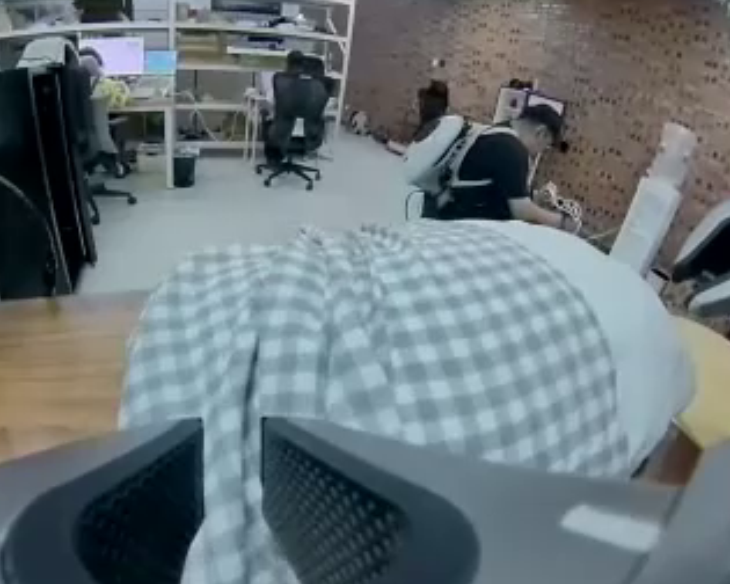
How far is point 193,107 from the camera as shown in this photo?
108.99 inches

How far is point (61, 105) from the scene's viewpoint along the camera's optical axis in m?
0.966

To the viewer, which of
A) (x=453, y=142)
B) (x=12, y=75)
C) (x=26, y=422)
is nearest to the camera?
(x=26, y=422)

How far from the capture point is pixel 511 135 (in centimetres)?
166.5

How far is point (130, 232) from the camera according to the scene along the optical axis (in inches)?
69.68

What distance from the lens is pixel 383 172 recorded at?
13.319 feet

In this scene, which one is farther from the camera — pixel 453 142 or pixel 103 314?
pixel 453 142

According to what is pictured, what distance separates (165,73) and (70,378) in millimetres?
3110

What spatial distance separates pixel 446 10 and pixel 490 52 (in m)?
1.133

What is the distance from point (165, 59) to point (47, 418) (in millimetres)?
3215

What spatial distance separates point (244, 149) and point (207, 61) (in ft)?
3.404

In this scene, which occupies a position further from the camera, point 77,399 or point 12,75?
point 12,75

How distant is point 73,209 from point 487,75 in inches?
189.51

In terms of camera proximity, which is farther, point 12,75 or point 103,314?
point 12,75

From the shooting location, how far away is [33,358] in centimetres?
26.2

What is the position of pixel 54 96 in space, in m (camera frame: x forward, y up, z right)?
(0.911, 0.816, -1.214)

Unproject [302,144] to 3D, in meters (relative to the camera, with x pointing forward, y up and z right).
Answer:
(2.818, 1.251, -0.478)

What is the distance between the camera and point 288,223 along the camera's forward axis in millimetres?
2382

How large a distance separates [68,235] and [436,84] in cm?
432.8

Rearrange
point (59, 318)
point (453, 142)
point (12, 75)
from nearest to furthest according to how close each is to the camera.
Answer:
point (59, 318)
point (12, 75)
point (453, 142)

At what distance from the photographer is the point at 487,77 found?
416.7 centimetres

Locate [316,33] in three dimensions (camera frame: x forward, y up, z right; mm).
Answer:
(3237, 2772, -338)

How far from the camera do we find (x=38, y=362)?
0.262 meters
